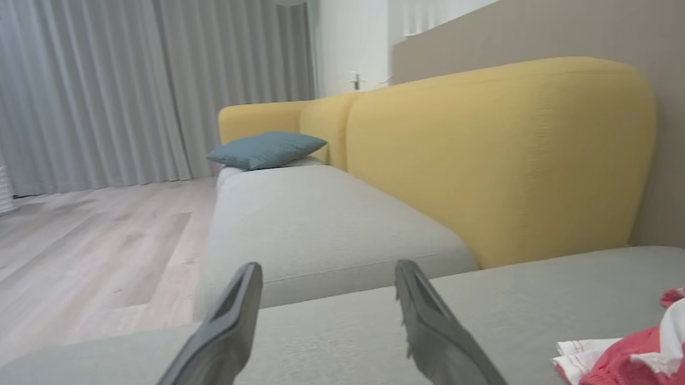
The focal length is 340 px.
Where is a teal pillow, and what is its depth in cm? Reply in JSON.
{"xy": [266, 150], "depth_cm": 165.5}
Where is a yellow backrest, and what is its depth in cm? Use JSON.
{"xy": [509, 146], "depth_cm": 61.8}
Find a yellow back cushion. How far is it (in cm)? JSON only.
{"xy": [324, 114], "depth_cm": 190.4}
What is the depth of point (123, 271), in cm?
145.8
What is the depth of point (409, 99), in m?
1.002
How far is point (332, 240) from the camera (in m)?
0.682
